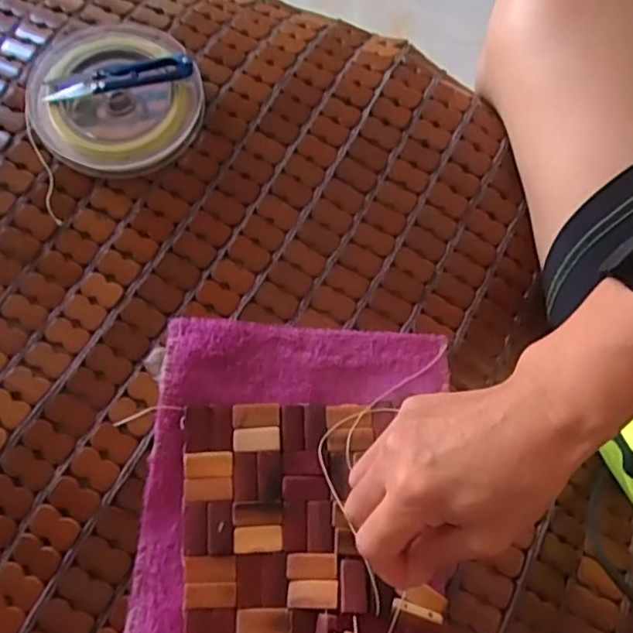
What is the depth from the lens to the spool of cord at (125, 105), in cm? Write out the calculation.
Edge pixels: (27, 100), (204, 100)
Physical size parallel to the image plane ≈ 12.4 cm
Size in pixels = 204 - 27 = 177 px
Focal length ≈ 610 px
Depth = focal length * physical size / size in pixels = 610 * 12.4 / 177 = 42.7 cm
